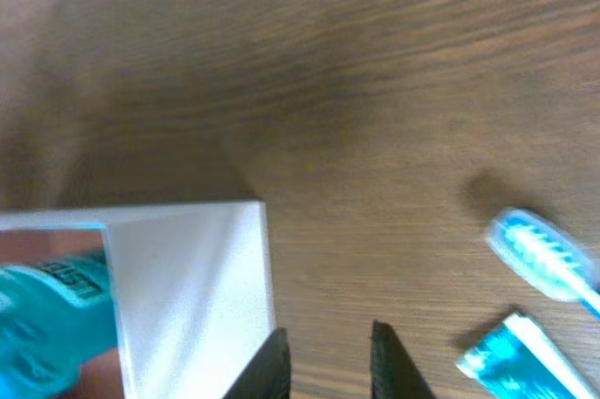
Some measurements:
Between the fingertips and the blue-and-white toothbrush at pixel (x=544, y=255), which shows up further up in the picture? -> The blue-and-white toothbrush at pixel (x=544, y=255) is further up in the picture.
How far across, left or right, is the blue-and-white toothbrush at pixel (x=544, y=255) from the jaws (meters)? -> Maybe 0.080m to the right.
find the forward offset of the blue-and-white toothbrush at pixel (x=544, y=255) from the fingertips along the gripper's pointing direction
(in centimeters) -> 4.3cm.
